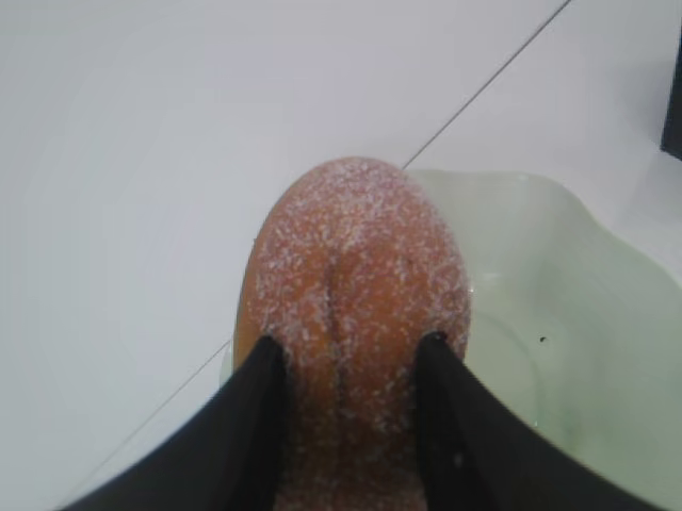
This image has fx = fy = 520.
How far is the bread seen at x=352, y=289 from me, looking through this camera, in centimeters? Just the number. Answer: 11.0
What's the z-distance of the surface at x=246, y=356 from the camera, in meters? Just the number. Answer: 0.107
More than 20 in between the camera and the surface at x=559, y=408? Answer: No.
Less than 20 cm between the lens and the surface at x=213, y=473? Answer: Yes.
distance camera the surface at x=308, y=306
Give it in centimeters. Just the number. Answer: 10.8
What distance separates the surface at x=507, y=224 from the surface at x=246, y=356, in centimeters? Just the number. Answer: 21.2
